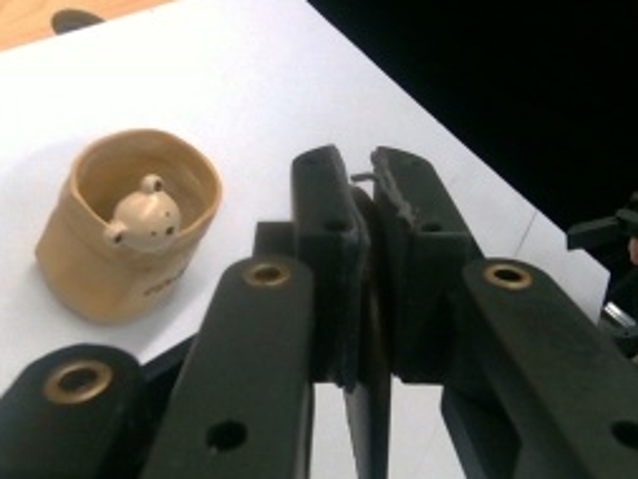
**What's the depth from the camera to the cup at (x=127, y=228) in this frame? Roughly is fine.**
That's 23cm.

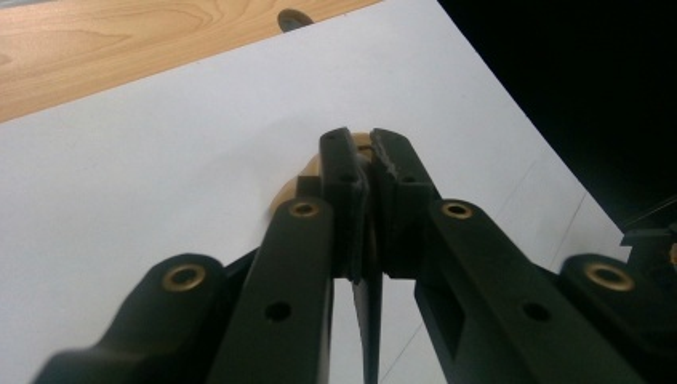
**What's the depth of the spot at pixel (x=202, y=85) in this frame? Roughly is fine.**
That's 29cm.

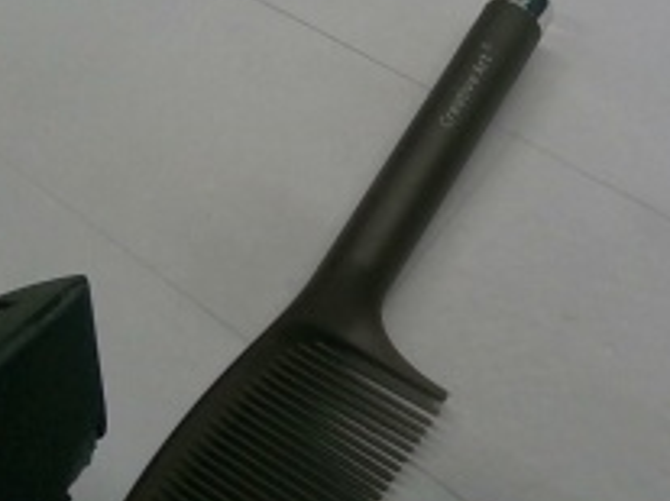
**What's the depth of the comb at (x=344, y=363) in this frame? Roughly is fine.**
That's 17cm.

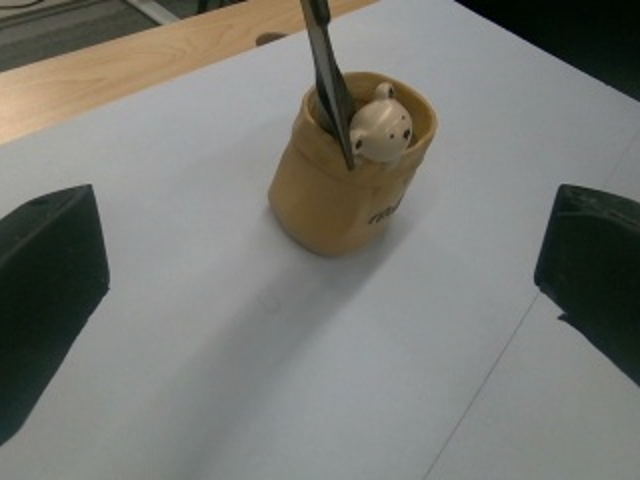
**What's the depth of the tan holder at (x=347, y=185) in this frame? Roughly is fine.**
That's 22cm.

